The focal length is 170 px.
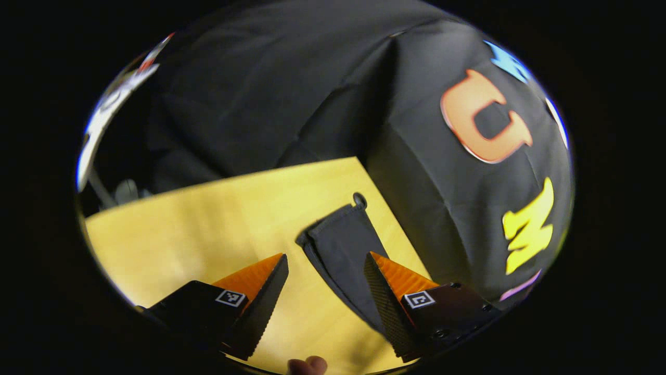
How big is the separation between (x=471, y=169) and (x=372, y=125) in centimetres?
32.5

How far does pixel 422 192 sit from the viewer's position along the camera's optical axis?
1.412 feet

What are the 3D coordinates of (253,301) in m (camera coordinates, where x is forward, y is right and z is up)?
(0.063, -0.042, -0.068)

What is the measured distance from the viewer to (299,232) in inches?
11.24

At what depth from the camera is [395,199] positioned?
1.630 ft

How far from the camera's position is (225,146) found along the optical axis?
53.9 centimetres

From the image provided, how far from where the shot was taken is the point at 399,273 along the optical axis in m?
0.099

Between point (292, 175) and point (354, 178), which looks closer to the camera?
point (292, 175)

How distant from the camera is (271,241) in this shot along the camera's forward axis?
0.242 meters

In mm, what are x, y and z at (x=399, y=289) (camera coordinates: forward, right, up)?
(78, 41, -69)

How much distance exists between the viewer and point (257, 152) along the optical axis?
615mm

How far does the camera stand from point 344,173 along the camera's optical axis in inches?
18.27

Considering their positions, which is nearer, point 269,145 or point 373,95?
point 373,95

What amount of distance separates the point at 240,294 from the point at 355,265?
0.281 meters

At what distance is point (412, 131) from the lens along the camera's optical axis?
39.2 cm

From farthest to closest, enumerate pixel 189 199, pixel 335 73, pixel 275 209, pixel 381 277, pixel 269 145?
pixel 269 145 → pixel 335 73 → pixel 275 209 → pixel 189 199 → pixel 381 277

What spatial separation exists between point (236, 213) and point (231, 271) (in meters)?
0.101

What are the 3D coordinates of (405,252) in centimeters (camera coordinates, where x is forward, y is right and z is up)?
(45.9, 23.3, -22.5)

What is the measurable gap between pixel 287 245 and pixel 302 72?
0.501 meters

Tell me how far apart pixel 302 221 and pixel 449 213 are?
0.403 metres

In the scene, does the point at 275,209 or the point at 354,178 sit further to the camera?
the point at 354,178

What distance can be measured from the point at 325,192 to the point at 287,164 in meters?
0.399

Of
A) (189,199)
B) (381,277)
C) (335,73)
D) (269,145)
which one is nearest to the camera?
(381,277)
